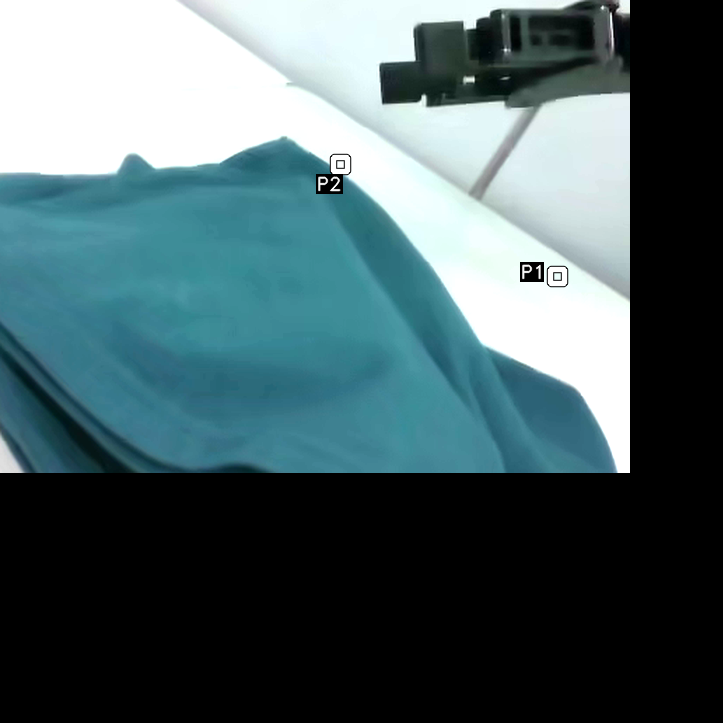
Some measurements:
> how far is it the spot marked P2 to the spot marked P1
Somewhere around 187 mm.
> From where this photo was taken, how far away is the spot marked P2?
The depth is 643 mm.
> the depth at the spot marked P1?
It's about 663 mm away.
